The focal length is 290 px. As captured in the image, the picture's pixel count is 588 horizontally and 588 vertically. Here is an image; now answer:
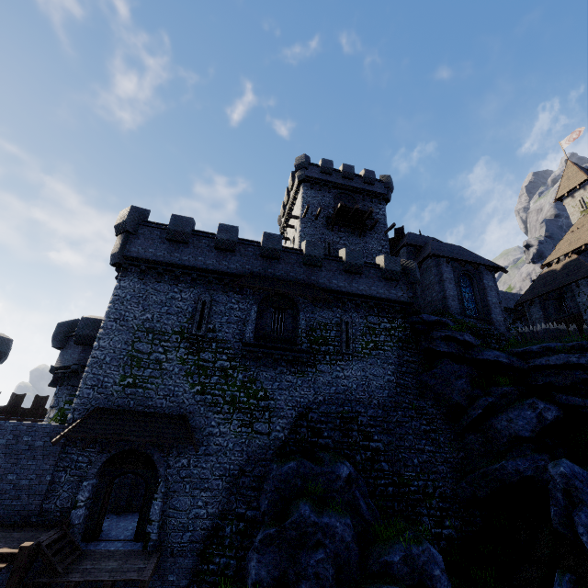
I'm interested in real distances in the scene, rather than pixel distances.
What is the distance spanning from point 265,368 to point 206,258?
313 inches

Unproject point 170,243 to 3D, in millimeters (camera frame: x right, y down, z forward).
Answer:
(-7874, -3191, 18734)

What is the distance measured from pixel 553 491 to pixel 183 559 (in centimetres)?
1615

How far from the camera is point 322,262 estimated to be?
20.4 metres

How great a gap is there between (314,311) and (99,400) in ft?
42.2

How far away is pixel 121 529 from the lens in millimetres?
15062

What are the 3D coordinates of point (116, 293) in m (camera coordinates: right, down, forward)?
(-10.40, -0.03, 17.20)

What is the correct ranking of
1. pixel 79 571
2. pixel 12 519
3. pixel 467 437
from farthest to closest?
pixel 467 437, pixel 12 519, pixel 79 571

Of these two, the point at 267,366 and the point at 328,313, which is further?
the point at 328,313

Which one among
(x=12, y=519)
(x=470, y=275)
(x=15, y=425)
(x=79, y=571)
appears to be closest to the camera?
(x=79, y=571)

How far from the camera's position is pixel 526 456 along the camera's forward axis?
15.0m

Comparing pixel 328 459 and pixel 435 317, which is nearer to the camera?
pixel 328 459

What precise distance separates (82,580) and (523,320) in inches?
1525

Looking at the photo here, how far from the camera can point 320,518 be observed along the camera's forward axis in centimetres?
1173

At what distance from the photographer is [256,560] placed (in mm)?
11414

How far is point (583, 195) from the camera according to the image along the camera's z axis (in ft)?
117

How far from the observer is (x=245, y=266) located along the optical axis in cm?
1933

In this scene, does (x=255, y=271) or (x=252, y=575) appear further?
(x=255, y=271)

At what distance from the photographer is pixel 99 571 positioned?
10836 mm

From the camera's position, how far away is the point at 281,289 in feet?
60.1

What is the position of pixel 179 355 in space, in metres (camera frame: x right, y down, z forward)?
(-6.45, 3.45, 16.58)

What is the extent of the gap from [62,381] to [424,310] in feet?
88.2

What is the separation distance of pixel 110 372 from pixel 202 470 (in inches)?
274
